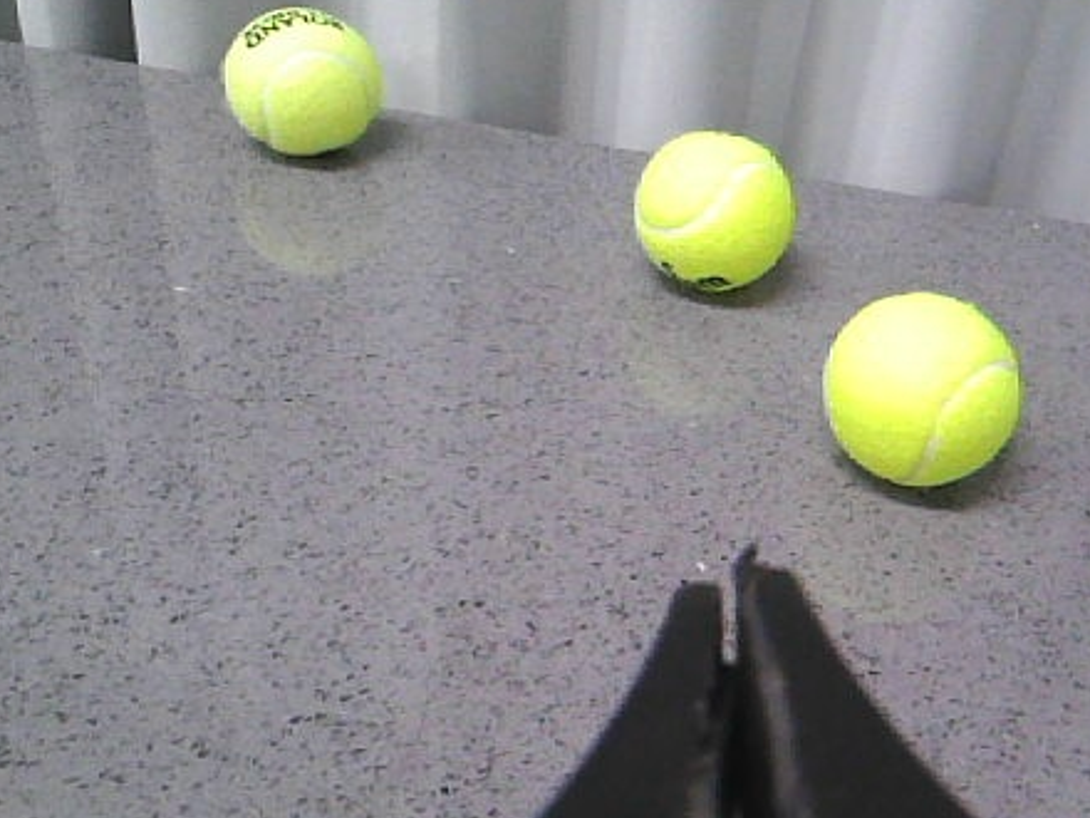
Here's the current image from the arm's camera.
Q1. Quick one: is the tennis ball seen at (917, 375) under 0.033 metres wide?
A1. no

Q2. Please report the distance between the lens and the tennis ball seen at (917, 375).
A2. 397 millimetres from the camera.

